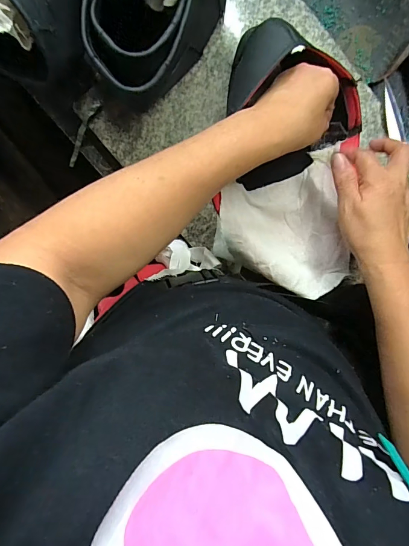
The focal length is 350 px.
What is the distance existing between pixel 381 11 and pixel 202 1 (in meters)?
0.230

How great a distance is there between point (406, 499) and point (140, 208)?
0.784 ft

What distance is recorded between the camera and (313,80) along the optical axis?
0.320m

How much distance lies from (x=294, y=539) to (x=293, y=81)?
0.338 metres

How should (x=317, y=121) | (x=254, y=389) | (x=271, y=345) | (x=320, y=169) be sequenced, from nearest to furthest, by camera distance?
(x=254, y=389), (x=271, y=345), (x=317, y=121), (x=320, y=169)

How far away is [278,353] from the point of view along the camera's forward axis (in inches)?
10.76

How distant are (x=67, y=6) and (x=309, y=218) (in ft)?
1.063

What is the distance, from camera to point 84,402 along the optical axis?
0.526 ft

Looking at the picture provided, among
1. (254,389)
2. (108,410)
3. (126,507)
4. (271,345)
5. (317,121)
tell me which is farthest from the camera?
(317,121)

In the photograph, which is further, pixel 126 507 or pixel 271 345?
pixel 271 345

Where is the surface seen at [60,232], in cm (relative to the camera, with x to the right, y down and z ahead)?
(-9.9, -2.8, 24.3)

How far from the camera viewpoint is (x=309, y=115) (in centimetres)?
31.2

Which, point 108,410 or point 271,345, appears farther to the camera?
point 271,345

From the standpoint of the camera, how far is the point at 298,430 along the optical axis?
21.9 cm

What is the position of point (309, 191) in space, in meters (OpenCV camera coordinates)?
(0.119, -0.092, 0.401)

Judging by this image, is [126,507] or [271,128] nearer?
[126,507]

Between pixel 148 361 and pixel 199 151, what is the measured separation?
0.171 meters

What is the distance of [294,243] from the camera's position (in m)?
0.403

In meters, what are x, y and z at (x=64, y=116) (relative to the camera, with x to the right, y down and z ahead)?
(-0.166, -0.186, 0.420)

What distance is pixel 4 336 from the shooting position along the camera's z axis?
169mm

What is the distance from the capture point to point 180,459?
0.157 m

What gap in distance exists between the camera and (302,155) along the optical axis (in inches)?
15.81

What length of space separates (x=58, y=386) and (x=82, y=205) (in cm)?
13.7
